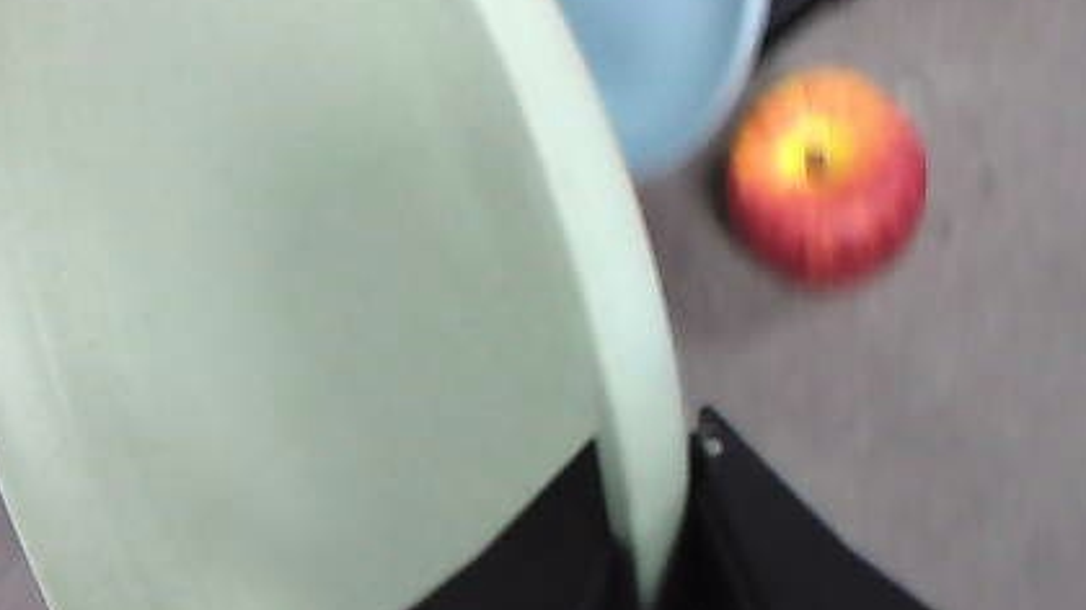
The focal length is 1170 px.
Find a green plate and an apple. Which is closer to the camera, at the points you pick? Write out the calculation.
Green plate: at (288, 241), depth ≈ 17.0 cm
Apple: at (828, 169), depth ≈ 38.0 cm
Compare the depths: 17.0 < 38.0
Closer to the camera: green plate
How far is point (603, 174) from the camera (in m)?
0.097
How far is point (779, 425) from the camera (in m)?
0.413
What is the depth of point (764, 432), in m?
0.413
